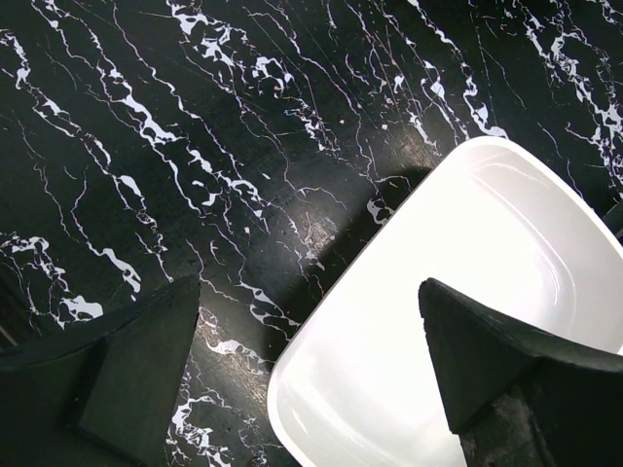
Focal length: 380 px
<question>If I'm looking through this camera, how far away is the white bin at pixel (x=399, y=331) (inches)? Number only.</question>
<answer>16</answer>
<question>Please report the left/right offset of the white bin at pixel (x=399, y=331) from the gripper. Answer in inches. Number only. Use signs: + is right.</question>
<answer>+4</answer>
